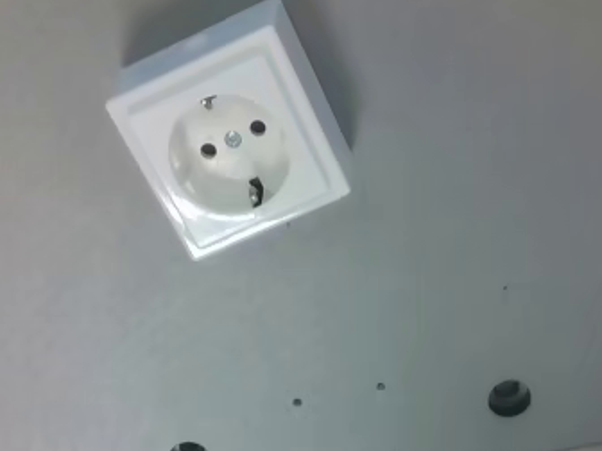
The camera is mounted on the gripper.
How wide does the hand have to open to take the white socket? 6.6 centimetres
